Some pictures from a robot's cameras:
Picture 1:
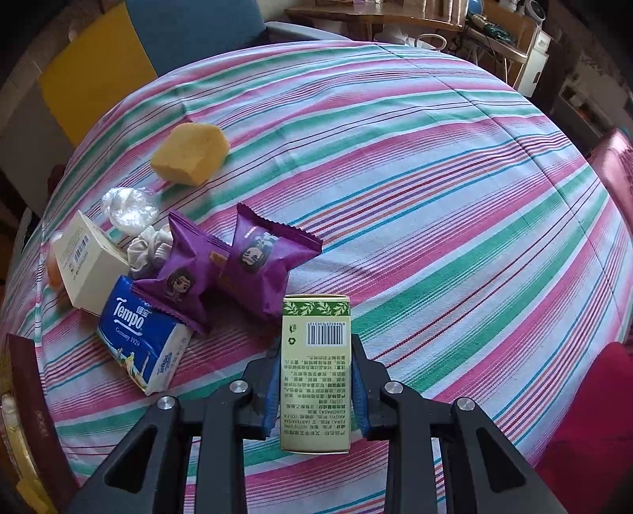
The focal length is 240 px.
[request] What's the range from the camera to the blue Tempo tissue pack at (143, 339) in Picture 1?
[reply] 11.8 cm
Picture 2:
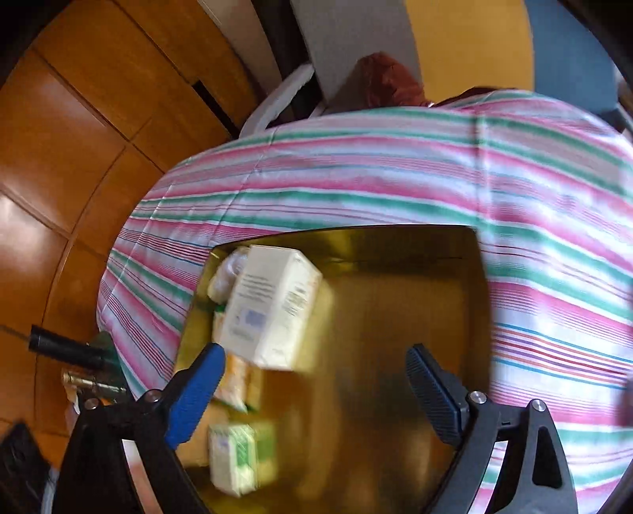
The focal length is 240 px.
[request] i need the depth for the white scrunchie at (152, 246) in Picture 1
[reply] 14.5 cm
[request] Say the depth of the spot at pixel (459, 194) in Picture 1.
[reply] 15.8 cm
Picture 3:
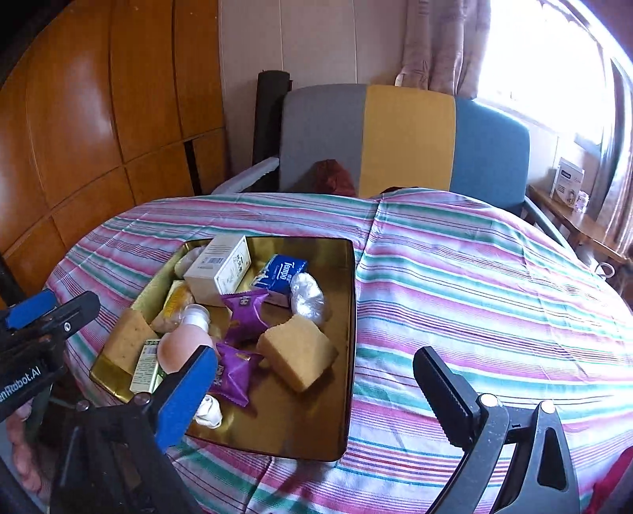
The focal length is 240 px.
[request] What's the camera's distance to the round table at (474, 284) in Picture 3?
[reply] 33.7 cm
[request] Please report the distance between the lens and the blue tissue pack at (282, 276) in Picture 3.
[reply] 30.8 cm
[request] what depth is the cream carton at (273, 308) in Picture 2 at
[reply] 18.2 cm
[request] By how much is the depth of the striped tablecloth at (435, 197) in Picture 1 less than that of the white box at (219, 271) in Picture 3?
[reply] 12.3 cm
